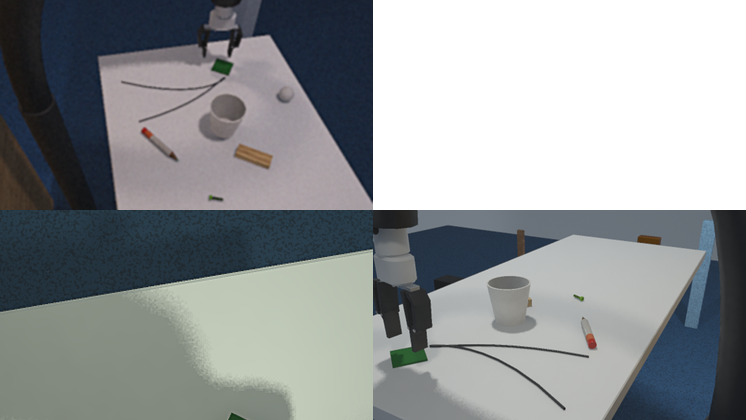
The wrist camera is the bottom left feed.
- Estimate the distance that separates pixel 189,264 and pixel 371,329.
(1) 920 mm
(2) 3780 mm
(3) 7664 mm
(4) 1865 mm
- (1) 920 mm
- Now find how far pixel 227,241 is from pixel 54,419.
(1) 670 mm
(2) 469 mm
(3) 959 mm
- (3) 959 mm
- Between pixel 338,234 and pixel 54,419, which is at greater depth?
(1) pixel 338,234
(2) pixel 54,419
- (1) pixel 338,234
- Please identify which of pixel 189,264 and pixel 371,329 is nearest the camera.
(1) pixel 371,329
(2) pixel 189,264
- (1) pixel 371,329
